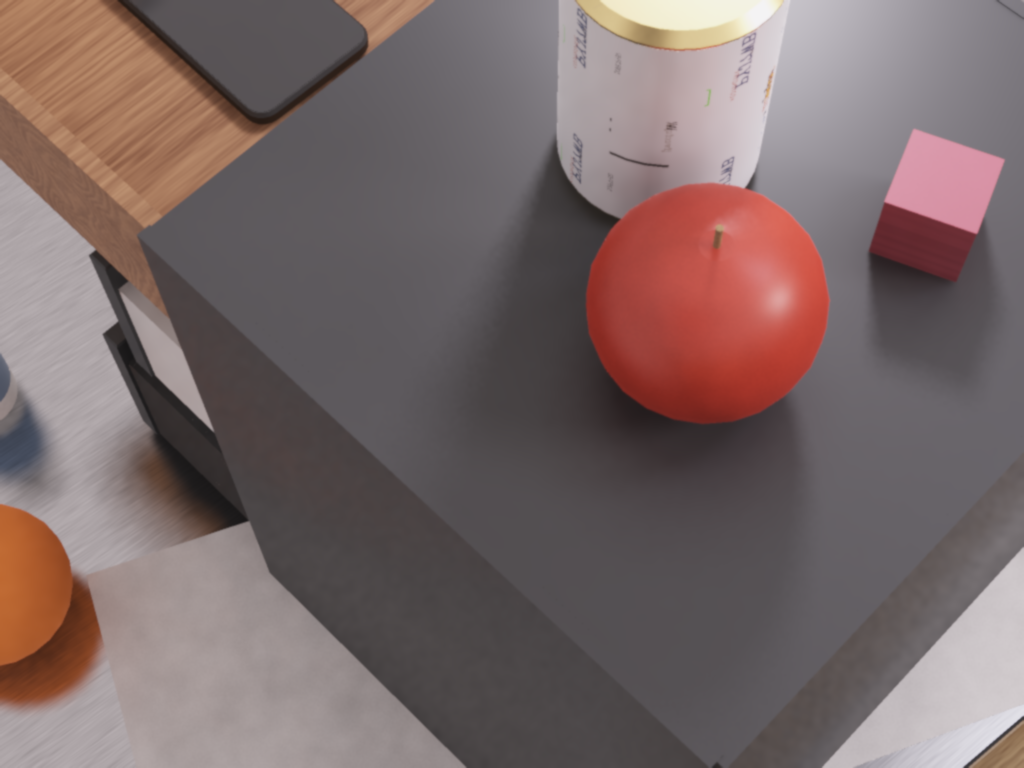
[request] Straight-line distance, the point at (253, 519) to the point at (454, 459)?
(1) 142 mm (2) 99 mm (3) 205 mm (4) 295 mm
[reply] 4
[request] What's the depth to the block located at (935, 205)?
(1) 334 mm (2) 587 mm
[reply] 2
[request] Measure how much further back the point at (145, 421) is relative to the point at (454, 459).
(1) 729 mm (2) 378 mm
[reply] 2
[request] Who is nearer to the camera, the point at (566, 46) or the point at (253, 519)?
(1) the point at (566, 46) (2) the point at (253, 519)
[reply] 1
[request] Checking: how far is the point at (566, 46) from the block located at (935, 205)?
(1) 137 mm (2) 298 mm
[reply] 1
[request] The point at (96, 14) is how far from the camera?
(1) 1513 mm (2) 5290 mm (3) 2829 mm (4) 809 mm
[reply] 4
